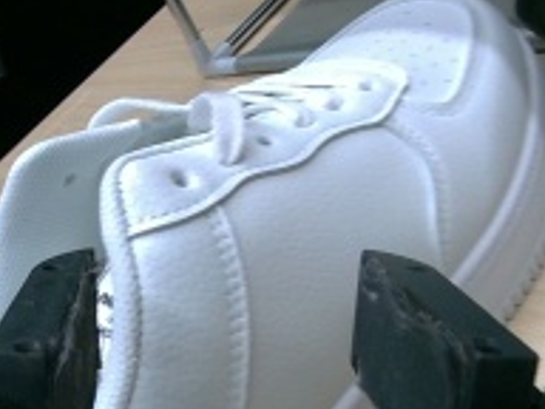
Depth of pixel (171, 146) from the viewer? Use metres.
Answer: Roughly 0.145 metres from the viewpoint.
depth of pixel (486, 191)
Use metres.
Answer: It's about 0.187 metres away.
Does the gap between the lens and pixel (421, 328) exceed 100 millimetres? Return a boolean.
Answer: False
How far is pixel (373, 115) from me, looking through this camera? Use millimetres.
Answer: Roughly 182 millimetres.
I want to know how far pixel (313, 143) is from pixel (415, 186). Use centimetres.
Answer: Approximately 3.1 centimetres.
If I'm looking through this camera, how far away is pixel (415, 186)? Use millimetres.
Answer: Maybe 173 millimetres.
